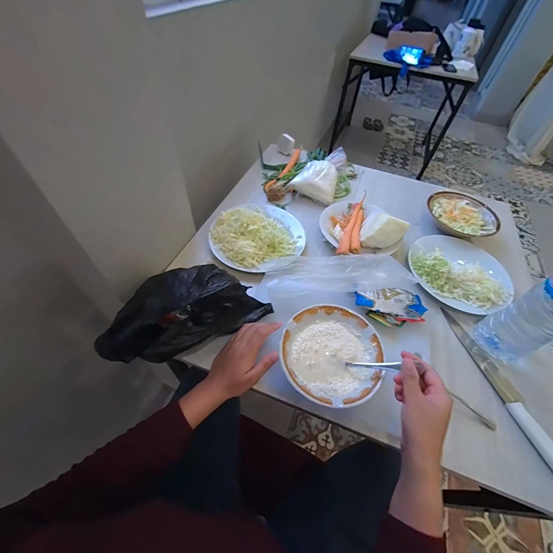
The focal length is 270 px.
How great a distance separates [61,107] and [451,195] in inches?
34.21

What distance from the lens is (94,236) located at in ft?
1.91

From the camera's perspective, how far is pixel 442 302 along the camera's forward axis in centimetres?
56.8

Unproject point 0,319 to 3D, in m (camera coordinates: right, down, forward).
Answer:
(-0.508, 0.079, 0.489)

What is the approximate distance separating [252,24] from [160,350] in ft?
3.39

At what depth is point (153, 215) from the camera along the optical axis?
0.66m

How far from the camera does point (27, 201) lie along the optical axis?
410 millimetres

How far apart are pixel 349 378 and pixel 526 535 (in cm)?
114.5

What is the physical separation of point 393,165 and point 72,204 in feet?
8.08

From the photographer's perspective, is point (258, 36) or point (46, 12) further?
point (258, 36)

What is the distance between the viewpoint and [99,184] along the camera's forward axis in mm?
523

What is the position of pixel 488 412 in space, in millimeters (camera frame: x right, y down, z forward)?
(360, 232, 453)

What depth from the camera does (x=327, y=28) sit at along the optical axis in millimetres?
1730

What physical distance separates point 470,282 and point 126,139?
2.478 feet

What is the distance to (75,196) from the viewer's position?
49.6cm

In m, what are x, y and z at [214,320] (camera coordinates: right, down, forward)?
(-0.108, 0.077, 0.465)

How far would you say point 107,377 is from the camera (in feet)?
2.47

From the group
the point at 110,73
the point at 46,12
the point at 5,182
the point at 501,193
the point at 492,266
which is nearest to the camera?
the point at 46,12

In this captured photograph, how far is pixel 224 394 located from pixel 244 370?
48 millimetres

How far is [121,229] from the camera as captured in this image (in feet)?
2.03

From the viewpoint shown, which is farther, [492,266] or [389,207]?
[389,207]

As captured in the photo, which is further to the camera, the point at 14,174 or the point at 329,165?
the point at 329,165

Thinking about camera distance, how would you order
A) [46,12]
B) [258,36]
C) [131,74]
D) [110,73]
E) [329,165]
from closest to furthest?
[46,12] → [110,73] → [131,74] → [329,165] → [258,36]
